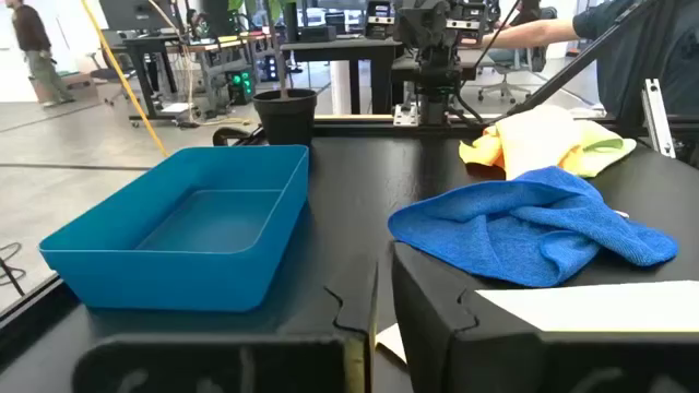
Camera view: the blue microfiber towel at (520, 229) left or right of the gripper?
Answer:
right
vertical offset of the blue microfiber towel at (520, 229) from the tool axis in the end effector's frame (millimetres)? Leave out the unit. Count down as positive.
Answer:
105
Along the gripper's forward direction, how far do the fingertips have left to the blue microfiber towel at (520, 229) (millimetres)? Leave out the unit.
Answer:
253
